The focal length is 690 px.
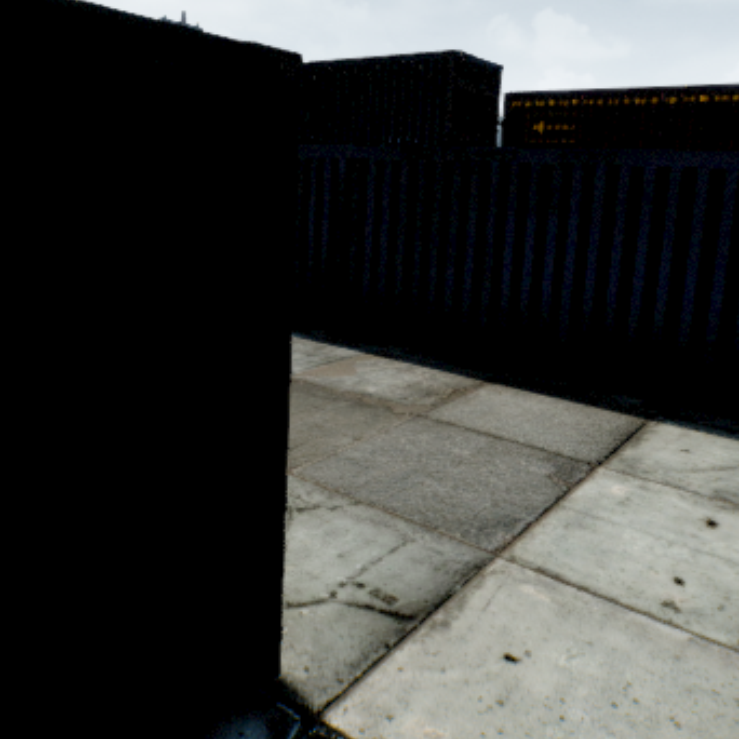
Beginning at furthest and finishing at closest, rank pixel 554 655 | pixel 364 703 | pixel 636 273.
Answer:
1. pixel 636 273
2. pixel 554 655
3. pixel 364 703

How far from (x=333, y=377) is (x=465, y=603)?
15.7 ft

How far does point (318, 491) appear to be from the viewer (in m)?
5.70

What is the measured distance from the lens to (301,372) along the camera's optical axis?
897 cm

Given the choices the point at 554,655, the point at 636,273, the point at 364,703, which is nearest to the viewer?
the point at 364,703

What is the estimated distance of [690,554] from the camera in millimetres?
5060

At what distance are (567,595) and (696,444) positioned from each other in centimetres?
348

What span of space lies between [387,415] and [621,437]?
95.3 inches

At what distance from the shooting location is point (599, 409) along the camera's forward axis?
8123mm

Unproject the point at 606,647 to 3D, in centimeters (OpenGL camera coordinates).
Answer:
(131, -150, -404)

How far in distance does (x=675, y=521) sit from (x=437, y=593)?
2.23m

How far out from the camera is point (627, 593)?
4558 millimetres

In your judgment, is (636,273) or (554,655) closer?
(554,655)

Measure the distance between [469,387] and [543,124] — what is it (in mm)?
18764

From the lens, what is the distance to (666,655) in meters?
4.00

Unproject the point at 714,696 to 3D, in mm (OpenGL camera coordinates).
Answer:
(1734, -1612, -3713)

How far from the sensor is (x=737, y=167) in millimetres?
7508

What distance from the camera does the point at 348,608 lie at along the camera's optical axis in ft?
14.0

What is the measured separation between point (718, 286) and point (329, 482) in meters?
5.17

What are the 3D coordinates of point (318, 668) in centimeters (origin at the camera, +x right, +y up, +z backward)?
(-26, -150, -376)

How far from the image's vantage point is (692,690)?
3751 mm
